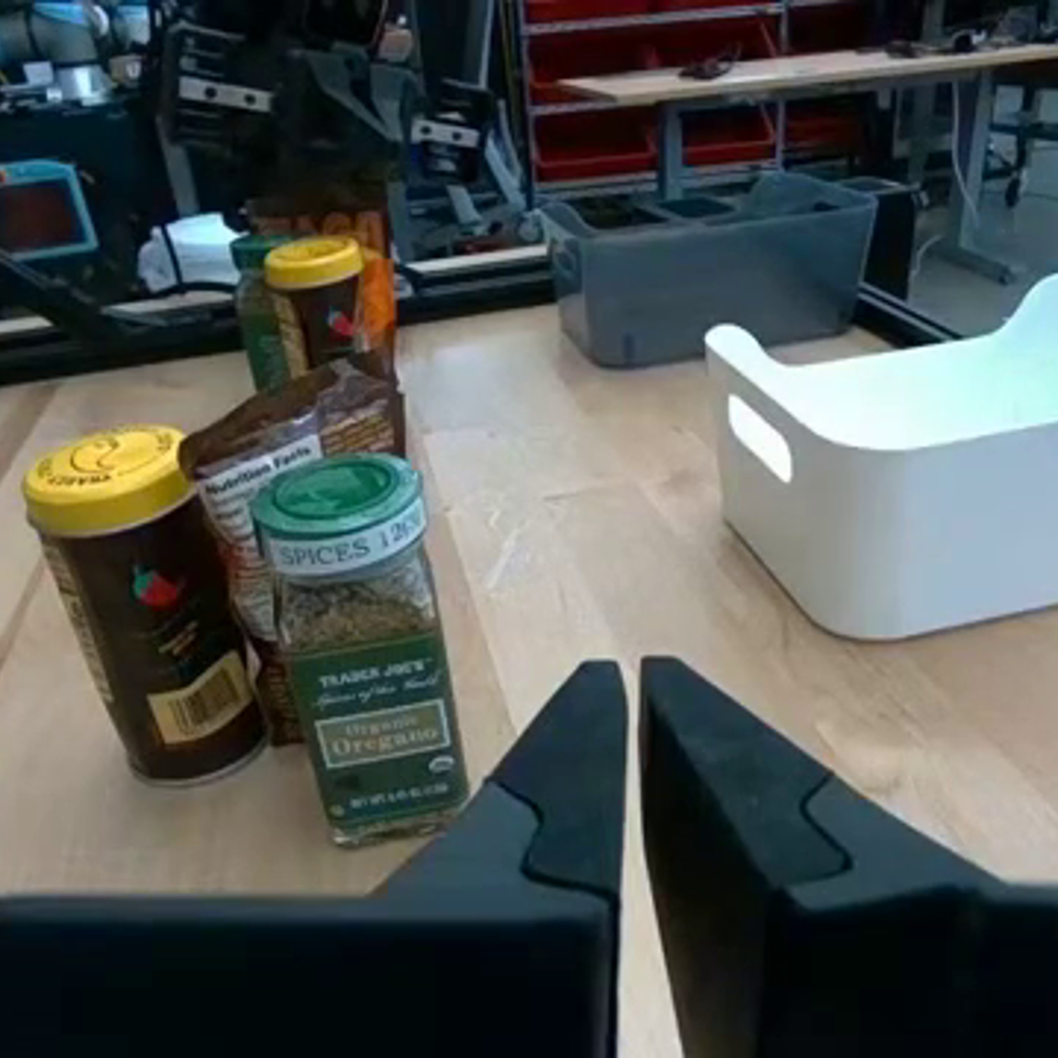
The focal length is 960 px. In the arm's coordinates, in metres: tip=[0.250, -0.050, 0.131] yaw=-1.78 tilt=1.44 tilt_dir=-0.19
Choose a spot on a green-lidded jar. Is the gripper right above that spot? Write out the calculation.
Green-lidded jar: at (357, 648)
Going straight down, the gripper lands: below the picture
Gap right in the picture ≈ -0.064 m
Gap up in the picture ≈ 0.113 m
Picture right, in the arm's axes = (cos(yaw), sin(yaw)) = (cos(-1.78), sin(-1.78)) = (-0.208, -0.978)
Picture up, in the arm's axes = (-sin(yaw), cos(yaw)) = (0.978, -0.208)
Move = gap right × picture right + gap up × picture up = -0.064 × (-0.208, -0.978) + 0.113 × (0.978, -0.208) = (0.124, 0.039) m
Target = tip + move = (0.250, -0.050) + (0.124, 0.039) = (0.374, -0.011) m
Distance to move = √(0.124² + 0.039²) = 0.130 m
Lined up (within 0.02 m)? 0.130 ≥ 0.02, so no
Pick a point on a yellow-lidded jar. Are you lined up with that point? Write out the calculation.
Yellow-lidded jar: at (142, 601)
Going straight down, the gripper lands: below the picture
Gap right in the picture ≈ -0.132 m
Gap up in the picture ≈ 0.144 m
Picture right, in the arm's axes = (cos(yaw), sin(yaw)) = (cos(-1.78), sin(-1.78)) = (-0.208, -0.978)
Picture up, in the arm's axes = (-sin(yaw), cos(yaw)) = (0.978, -0.208)
Move = gap right × picture right + gap up × picture up = -0.132 × (-0.208, -0.978) + 0.144 × (0.978, -0.208) = (0.168, 0.099) m
Target = tip + move = (0.250, -0.050) + (0.168, 0.099) = (0.418, 0.049) m
Distance to move = √(0.168² + 0.099²) = 0.195 m
Lined up (within 0.02 m)? 0.195 ≥ 0.02, so no
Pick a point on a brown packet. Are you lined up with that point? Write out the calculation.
Brown packet: at (271, 442)
Going straight down, the gripper lands: below the picture
Gap right in the picture ≈ -0.090 m
Gap up in the picture ≈ 0.164 m
Picture right, in the arm's axes = (cos(yaw), sin(yaw)) = (cos(-1.78), sin(-1.78)) = (-0.208, -0.978)
Picture up, in the arm's axes = (-sin(yaw), cos(yaw)) = (0.978, -0.208)
Move = gap right × picture right + gap up × picture up = -0.090 × (-0.208, -0.978) + 0.164 × (0.978, -0.208) = (0.179, 0.054) m
Target = tip + move = (0.250, -0.050) + (0.179, 0.054) = (0.429, 0.004) m
Distance to move = √(0.179² + 0.054²) = 0.187 m
Lined up (within 0.02 m)? 0.187 ≥ 0.02, so no
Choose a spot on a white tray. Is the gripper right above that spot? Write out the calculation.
White tray: at (1015, 442)
Going straight down, the gripper lands: below the picture
Gap right in the picture ≈ 0.136 m
Gap up in the picture ≈ 0.192 m
Picture right, in the arm's axes = (cos(yaw), sin(yaw)) = (cos(-1.78), sin(-1.78)) = (-0.208, -0.978)
Picture up, in the arm's axes = (-sin(yaw), cos(yaw)) = (0.978, -0.208)
Move = gap right × picture right + gap up × picture up = 0.136 × (-0.208, -0.978) + 0.192 × (0.978, -0.208) = (0.159, -0.173) m
Target = tip + move = (0.250, -0.050) + (0.159, -0.173) = (0.409, -0.223) m
Distance to move = √(0.159² + (-0.173)²) = 0.235 m
Lined up (within 0.02 m)? 0.235 ≥ 0.02, so no
